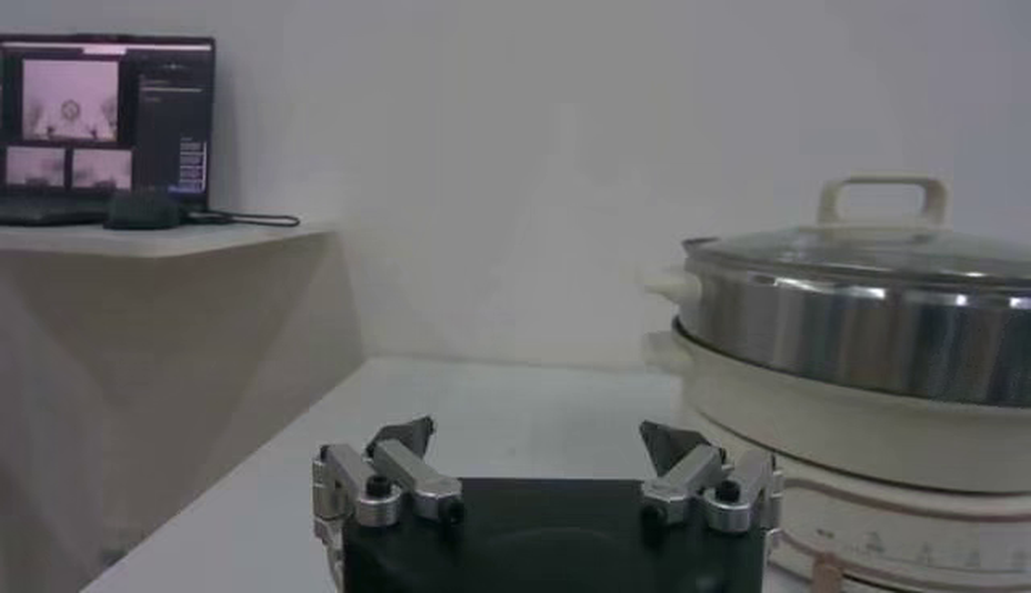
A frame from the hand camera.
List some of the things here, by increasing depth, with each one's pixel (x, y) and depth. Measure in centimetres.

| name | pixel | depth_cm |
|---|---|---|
| white electric cooking pot | [898, 352] | 30.6 |
| black laptop | [86, 120] | 78.9 |

